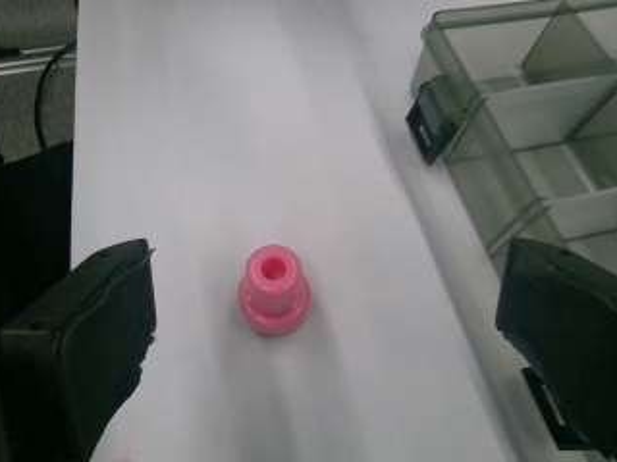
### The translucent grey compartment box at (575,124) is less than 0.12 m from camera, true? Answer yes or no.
no

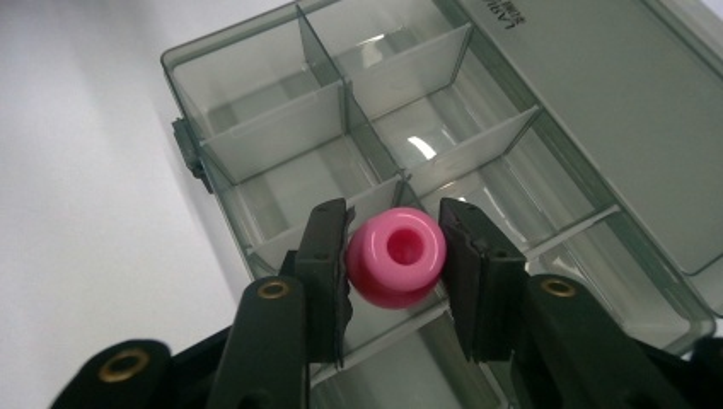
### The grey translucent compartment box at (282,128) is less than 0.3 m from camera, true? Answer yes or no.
yes

